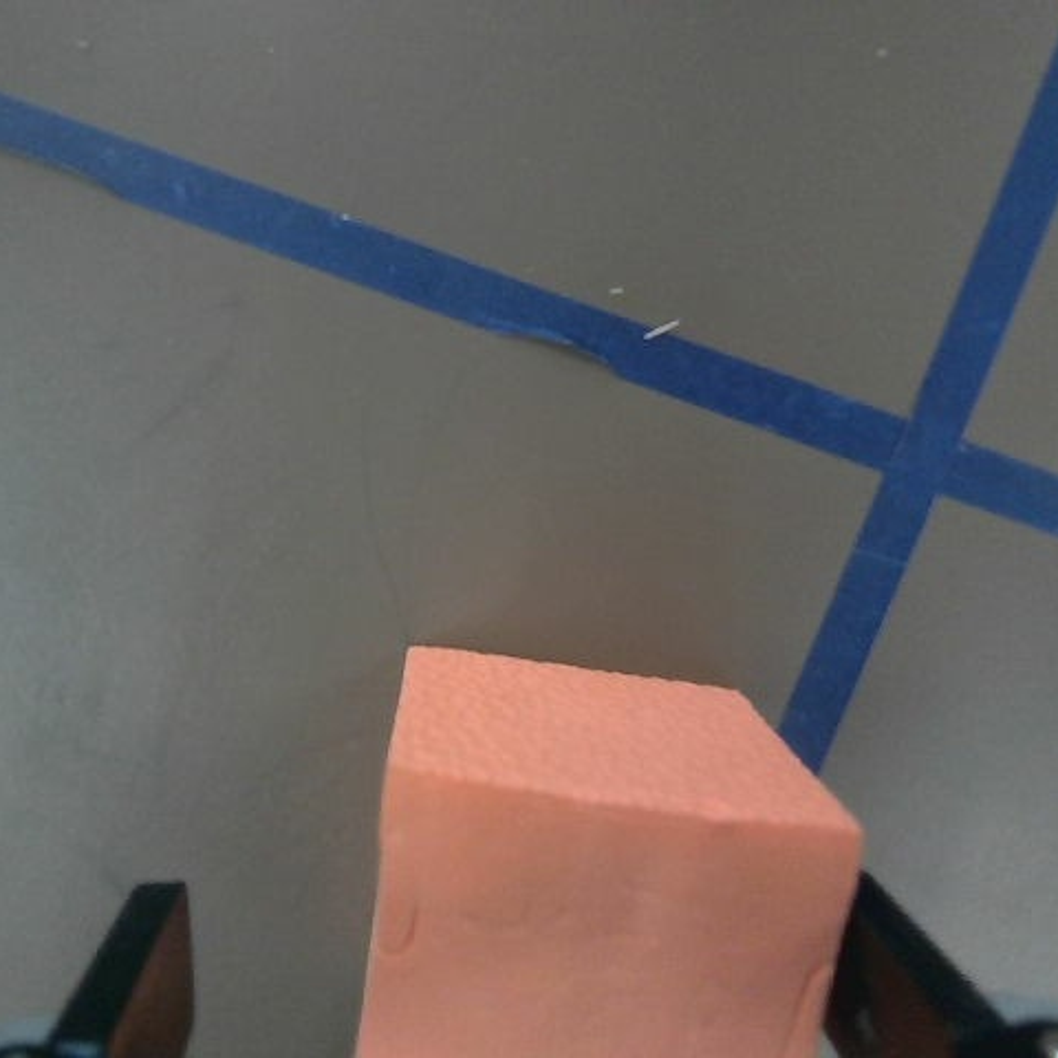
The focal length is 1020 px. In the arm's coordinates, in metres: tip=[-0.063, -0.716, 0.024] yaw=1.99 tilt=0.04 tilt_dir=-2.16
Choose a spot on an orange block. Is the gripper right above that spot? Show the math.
Orange block: at (618, 871)
Where the gripper would land: (495, 901)
Offset right in the image ~ 0.014 m
Offset up in the image ~ 0.020 m
Image right, in the arm's axes = (cos(yaw), sin(yaw)) = (cos(1.99), sin(1.99)) = (-0.407, 0.913)
Image up, in the arm's axes = (-sin(yaw), cos(yaw)) = (-0.913, -0.407)
Move = offset right * image right + offset up * image up = 0.014 * (-0.407, 0.913) + 0.020 * (-0.913, -0.407) = (-0.024, 0.005) m
New position = tip + move = (-0.063, -0.716) + (-0.024, 0.005) = (-0.087, -0.711) m
Distance to move = sqrt((-0.024)**2 + 0.005**2) = 0.025 m
Lined up (within 0.02 m)? 0.025 >= 0.02, so no
